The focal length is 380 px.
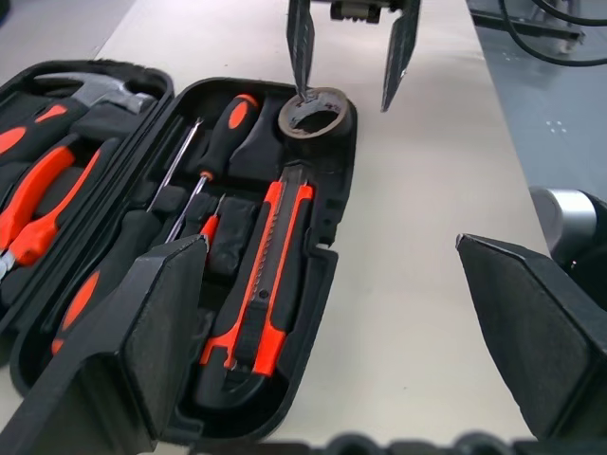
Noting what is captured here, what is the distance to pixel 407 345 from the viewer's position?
0.202 m

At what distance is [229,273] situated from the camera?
211mm

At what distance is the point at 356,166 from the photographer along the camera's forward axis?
0.278 m

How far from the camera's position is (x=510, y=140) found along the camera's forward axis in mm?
288

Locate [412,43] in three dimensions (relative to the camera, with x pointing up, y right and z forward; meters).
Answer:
(0.117, 0.068, 0.232)

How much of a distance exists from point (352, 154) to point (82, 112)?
8.16 inches

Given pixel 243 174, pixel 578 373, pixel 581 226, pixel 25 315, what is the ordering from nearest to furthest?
pixel 578 373 → pixel 25 315 → pixel 243 174 → pixel 581 226

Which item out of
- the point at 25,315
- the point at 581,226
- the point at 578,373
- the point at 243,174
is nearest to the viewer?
the point at 578,373

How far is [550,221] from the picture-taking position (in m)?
0.348

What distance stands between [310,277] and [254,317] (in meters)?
0.036

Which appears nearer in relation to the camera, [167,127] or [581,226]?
[167,127]

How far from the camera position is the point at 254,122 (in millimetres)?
279

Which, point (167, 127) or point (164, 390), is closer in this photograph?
point (164, 390)

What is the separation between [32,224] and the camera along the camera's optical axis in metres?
0.217

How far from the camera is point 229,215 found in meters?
0.226

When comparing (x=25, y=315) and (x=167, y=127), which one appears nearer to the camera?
(x=25, y=315)

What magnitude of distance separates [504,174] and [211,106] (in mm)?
228

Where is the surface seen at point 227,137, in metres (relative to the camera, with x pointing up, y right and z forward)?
(0.065, -0.053, 0.262)

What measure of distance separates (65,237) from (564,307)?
234 mm

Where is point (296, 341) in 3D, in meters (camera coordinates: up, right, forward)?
(-0.055, -0.003, 0.182)

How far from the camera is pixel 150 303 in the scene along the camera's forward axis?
6.7 centimetres

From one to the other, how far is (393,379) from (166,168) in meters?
0.196

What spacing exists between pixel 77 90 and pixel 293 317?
10.43 inches
